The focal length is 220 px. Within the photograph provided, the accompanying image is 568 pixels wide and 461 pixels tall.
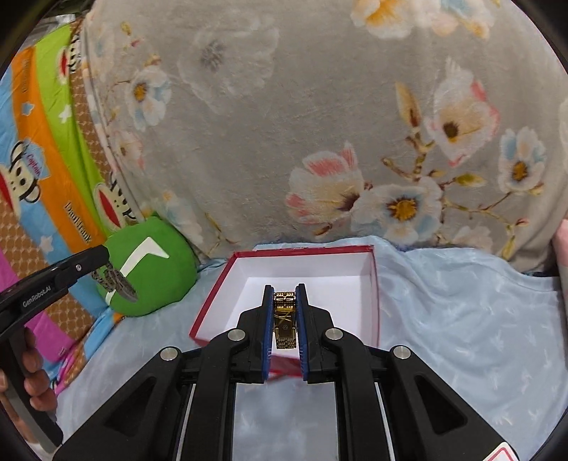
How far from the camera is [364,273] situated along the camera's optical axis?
0.474 metres

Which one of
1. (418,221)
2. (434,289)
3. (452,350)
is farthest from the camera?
(418,221)

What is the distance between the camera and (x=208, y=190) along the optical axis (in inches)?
20.04

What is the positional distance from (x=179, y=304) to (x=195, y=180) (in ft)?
1.127

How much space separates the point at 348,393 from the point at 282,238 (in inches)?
21.12

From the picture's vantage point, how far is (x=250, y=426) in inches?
10.17

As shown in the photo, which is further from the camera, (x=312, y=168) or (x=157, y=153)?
(x=157, y=153)

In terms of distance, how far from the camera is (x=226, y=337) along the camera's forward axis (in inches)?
2.84

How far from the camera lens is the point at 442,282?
37.4 centimetres

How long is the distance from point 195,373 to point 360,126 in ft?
1.289

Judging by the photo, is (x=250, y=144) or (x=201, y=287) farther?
(x=201, y=287)

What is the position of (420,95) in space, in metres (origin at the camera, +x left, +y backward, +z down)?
(-0.223, -0.254, -0.235)

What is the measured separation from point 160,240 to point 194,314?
259 mm

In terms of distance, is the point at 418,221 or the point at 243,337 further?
the point at 418,221

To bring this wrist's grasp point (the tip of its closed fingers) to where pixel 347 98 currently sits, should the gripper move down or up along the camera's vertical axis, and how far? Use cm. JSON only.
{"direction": "up", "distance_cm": 26.8}

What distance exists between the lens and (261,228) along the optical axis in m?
0.569

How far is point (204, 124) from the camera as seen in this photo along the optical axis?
1.287 feet

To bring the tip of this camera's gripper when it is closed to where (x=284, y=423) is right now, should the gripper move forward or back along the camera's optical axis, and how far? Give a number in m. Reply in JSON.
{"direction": "forward", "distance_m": 0.128}

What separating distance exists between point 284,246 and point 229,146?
0.938 feet

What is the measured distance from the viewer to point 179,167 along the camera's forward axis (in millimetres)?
475

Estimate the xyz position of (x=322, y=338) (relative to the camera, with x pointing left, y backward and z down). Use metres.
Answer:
(-0.013, -0.073, 0.036)

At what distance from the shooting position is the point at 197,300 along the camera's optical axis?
1.798 feet

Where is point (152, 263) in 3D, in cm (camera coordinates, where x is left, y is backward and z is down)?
(39.4, -56.3, 7.5)

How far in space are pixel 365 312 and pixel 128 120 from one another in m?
0.733

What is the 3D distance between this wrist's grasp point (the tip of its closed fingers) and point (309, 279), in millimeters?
396

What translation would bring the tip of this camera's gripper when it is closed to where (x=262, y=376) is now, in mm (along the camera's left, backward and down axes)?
(8, 69, 8)

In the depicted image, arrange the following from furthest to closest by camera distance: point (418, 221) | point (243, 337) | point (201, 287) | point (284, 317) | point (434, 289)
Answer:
point (201, 287) > point (418, 221) > point (434, 289) > point (284, 317) > point (243, 337)
